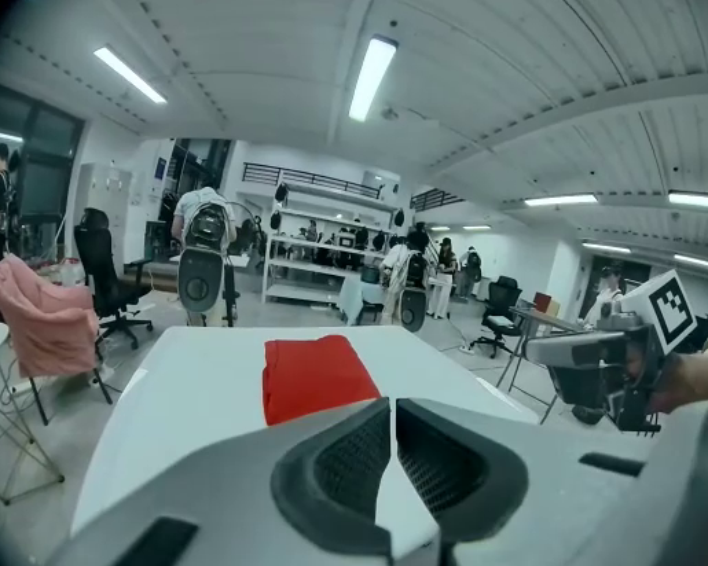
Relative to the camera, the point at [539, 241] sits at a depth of 3.92 m.
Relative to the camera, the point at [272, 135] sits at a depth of 3.23 m.
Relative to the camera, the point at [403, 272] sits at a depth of 2.09 m.
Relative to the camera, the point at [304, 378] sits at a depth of 0.34 m.
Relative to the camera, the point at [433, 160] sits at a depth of 3.28 m.
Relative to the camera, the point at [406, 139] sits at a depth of 2.84 m.
